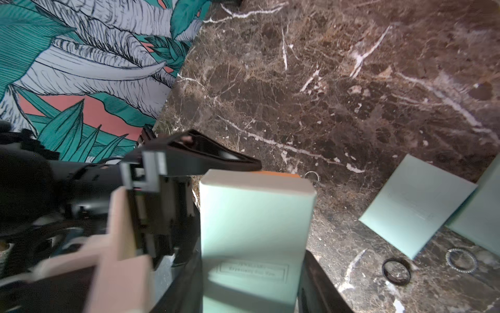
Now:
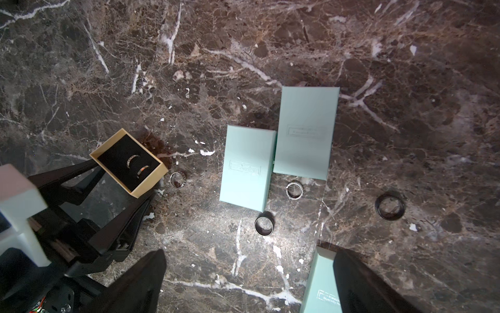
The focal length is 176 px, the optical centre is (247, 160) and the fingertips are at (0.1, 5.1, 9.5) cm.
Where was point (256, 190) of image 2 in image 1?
[415, 234]
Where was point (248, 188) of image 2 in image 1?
[405, 227]
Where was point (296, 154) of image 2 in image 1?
out of view
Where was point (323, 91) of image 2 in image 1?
out of view
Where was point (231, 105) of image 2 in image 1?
[408, 136]
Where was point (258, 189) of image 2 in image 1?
[419, 235]
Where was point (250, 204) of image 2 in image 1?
[399, 244]
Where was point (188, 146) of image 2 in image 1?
[335, 155]
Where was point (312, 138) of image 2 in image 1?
out of view
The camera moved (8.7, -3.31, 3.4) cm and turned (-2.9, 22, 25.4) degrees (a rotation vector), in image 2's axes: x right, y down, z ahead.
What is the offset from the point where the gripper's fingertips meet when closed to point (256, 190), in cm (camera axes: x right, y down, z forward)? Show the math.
Match in image 1: (415, 234)
Lens distortion: small
With the camera's turn undone = (415, 234) rotated by (2.9, -22, -25.4) degrees = (326, 161)
Parallax in x = 326 − 256 = 70 px
Pixels from centre = 326 − 247 = 79 px
Depth = (focal length × move right − pixels from centre × move ahead) / parallax = (176 × 8.7 − 79 × 3.4) / 70 = (1531.2 − 268.6) / 70 = 1262.6 / 70 = 18.0 cm
Right of the camera ≈ 1.0 cm
Down from the camera ≈ 2.8 cm
Offset = (right, down, depth) − fingertips = (1.0, 2.8, 18.0) − (0.1, 5.1, 9.5) = (0.9, -2.3, 8.5) cm
Between the fingers? no
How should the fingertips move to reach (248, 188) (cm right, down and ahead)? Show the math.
Match in image 1: (405, 227)
Lens distortion: small
With the camera's turn undone = (405, 227) rotated by (2.9, -22, -25.4) degrees = (319, 159)
Parallax in x = 319 − 248 = 71 px
Pixels from centre = 319 − 247 = 72 px
Depth = (focal length × move right − pixels from centre × move ahead) / parallax = (176 × 8.7 − 72 × 3.4) / 71 = (1531.2 − 244.8) / 71 = 1286.4 / 71 = 18.1 cm
Right of the camera ≈ 0.2 cm
Down from the camera ≈ 2.7 cm
Offset = (right, down, depth) − fingertips = (0.2, 2.7, 18.1) − (0.1, 5.1, 9.5) = (0.1, -2.4, 8.6) cm
Between the fingers? no
